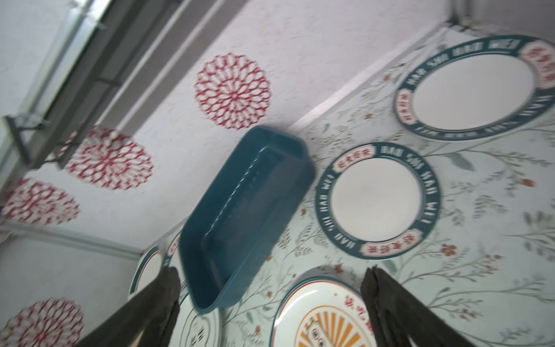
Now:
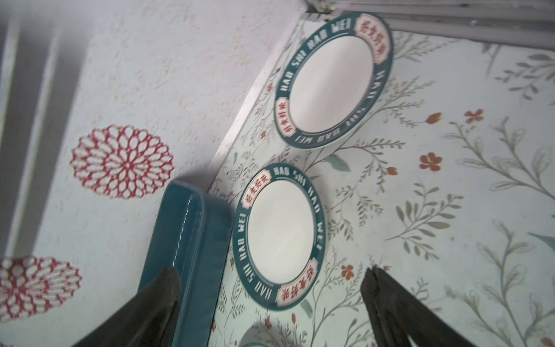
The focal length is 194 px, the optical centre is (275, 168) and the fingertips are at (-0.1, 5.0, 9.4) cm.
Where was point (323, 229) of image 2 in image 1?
[435, 208]
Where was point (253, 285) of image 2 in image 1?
[333, 234]
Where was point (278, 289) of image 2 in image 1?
[363, 244]
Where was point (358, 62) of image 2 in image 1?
[513, 82]
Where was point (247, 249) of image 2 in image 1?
[329, 205]
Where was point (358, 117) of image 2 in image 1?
[504, 128]
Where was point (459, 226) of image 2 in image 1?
out of view
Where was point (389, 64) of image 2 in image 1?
out of view
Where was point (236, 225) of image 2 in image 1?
[320, 183]
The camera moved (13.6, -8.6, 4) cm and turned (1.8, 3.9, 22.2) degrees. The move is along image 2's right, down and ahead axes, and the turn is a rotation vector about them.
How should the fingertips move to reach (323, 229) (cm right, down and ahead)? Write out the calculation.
Match in image 1: (435, 208)
Lens distortion: small
Corrected for the turn = (435, 208) rotated by (-1.8, -3.9, -22.2) degrees = (419, 154)
Parallax in x = 419 − 323 = 96 px
Pixels from centre = 419 − 275 = 144 px
Depth = (focal length × move right − pixels from centre × move ahead) ÷ parallax = (194 × 13.6 − 144 × 4) ÷ 96 = (2638.4 − 576) ÷ 96 = 2062.4 ÷ 96 = 21.5 cm
Right of the camera ≈ 5.3 cm
Down from the camera ≈ 6.3 cm
From the fingertips = (right, down, depth) − fingertips = (5.3, 6.3, 21.5) − (-0.1, 5.0, 9.4) = (5.4, 1.3, 12.1) cm
Between the fingers? no
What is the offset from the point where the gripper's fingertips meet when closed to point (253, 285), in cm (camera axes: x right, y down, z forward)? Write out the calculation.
Match in image 1: (333, 234)
Lens distortion: small
Corrected for the turn = (333, 234) rotated by (-1.8, -3.9, -22.2) degrees = (341, 215)
Parallax in x = 341 − 253 = 88 px
Pixels from centre = 341 − 275 = 66 px
Depth = (focal length × move right − pixels from centre × move ahead) ÷ parallax = (194 × 13.6 − 66 × 4) ÷ 88 = (2638.4 − 264) ÷ 88 = 2374.4 ÷ 88 = 27.0 cm
Right of the camera ≈ -3.1 cm
Down from the camera ≈ 15.2 cm
From the fingertips = (right, down, depth) − fingertips = (-3.1, 15.2, 27.0) − (-0.1, 5.0, 9.4) = (-3.0, 10.2, 17.6) cm
Between the fingers? no
